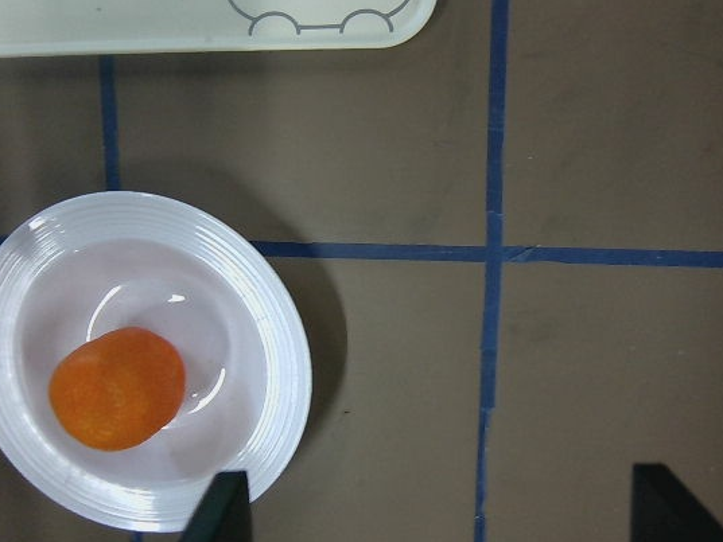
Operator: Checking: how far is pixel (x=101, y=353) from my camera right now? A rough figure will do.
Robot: It's about 15 in away.
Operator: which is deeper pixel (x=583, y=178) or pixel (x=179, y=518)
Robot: The farther one is pixel (x=179, y=518).
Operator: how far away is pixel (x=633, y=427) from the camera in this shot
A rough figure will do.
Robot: Somewhere near 16 in.
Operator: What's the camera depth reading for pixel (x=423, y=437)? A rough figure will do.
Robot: It's 16 in away.
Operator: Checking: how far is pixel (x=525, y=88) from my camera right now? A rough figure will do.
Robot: Somewhere near 14 in.
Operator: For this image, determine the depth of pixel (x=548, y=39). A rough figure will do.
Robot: It's about 14 in away.
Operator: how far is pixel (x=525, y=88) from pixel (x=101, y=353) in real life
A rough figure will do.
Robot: Around 12 in, point to point.
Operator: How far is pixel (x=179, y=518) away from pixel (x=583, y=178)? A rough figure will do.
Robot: About 13 in.
